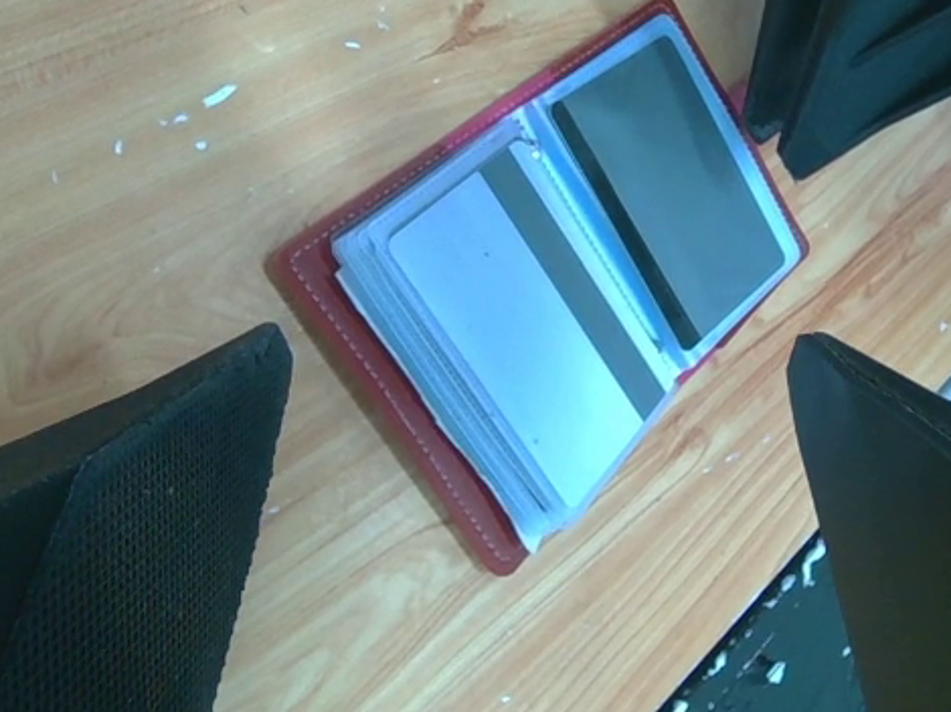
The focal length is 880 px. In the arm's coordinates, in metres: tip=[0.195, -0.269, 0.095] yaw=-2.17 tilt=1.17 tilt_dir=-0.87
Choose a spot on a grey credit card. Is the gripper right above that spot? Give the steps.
Grey credit card: at (638, 124)
Spot straight below the gripper: (375, 370)
Error right in the picture ≈ 0.078 m
Error up in the picture ≈ 0.079 m
Picture right, in the arm's axes = (cos(yaw), sin(yaw)) = (cos(-2.17), sin(-2.17)) = (-0.564, -0.826)
Picture up, in the arm's axes = (-sin(yaw), cos(yaw)) = (0.826, -0.564)
Move = error right * picture right + error up * picture up = 0.078 * (-0.564, -0.826) + 0.079 * (0.826, -0.564) = (0.021, -0.109) m
Goal = tip + move = (0.195, -0.269) + (0.021, -0.109) = (0.216, -0.378) m
Distance to move = sqrt(0.021^2 + (-0.109)^2) = 0.111 m
Lined up (within 0.02 m)? 0.111 >= 0.02, so no
